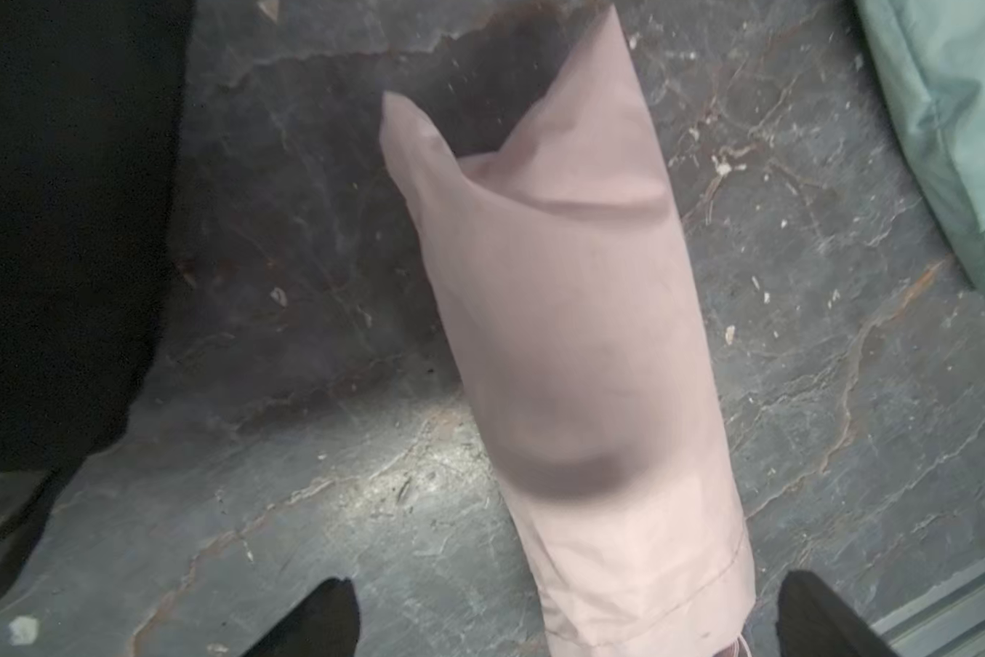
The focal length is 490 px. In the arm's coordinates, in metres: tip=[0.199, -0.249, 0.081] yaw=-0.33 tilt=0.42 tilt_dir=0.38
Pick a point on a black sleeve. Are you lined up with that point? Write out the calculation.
Black sleeve: pixel (9, 173)
Spot straight below the gripper: (524, 524)
Gap right in the picture ≈ -0.090 m
Gap up in the picture ≈ 0.079 m
Picture right, in the arm's axes = (cos(yaw), sin(yaw)) = (cos(-0.33), sin(-0.33)) = (0.946, -0.324)
Picture up, in the arm's axes = (-sin(yaw), cos(yaw)) = (0.324, 0.946)
Move = gap right × picture right + gap up × picture up = -0.090 × (0.946, -0.324) + 0.079 × (0.324, 0.946) = (-0.060, 0.104) m
Target = tip + move = (0.199, -0.249) + (-0.060, 0.104) = (0.139, -0.145) m
Distance to move = √((-0.060)² + 0.104²) = 0.120 m
Lined up (within 0.02 m)? 0.120 ≥ 0.02, so no
